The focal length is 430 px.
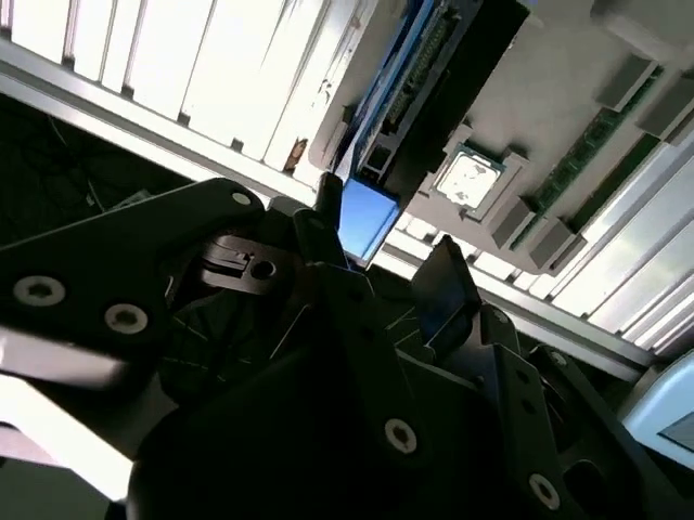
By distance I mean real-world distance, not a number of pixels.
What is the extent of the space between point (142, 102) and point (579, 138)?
29.6 centimetres

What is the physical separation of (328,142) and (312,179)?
0.111 feet

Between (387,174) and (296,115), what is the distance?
167mm

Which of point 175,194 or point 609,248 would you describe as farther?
point 609,248

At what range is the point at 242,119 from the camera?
296mm

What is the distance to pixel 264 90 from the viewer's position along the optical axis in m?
0.285

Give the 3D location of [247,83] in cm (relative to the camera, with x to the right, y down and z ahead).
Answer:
(-6.5, -11.6, 28.4)

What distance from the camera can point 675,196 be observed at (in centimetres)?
31.0

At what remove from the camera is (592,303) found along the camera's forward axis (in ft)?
1.186

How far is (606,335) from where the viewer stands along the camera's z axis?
0.380 meters

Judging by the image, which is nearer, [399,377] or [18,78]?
[399,377]

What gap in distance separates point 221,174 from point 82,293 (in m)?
0.266

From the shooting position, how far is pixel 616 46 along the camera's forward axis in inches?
10.14

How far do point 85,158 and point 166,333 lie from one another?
135.4 centimetres

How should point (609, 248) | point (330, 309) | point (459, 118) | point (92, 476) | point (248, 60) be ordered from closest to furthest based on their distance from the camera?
point (92, 476), point (330, 309), point (459, 118), point (248, 60), point (609, 248)

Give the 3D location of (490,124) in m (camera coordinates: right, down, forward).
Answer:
(0.096, -0.089, 0.282)

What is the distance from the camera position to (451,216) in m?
0.316

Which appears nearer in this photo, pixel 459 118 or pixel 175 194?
pixel 175 194

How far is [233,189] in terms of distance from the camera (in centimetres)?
11.0

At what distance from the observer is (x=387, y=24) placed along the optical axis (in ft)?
0.849

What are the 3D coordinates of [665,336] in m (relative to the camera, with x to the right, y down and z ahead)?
(0.284, 0.070, 0.377)

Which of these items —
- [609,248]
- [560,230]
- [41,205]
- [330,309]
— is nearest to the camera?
[330,309]

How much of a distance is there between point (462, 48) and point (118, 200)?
132.5 centimetres
